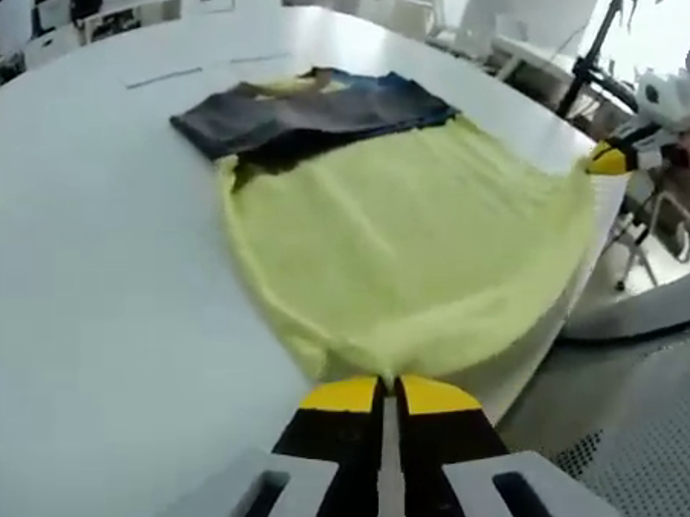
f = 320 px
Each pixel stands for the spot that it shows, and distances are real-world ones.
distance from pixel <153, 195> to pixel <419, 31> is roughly 144 inches
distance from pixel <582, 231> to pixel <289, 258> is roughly 10 inches
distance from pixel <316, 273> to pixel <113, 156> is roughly 10 inches
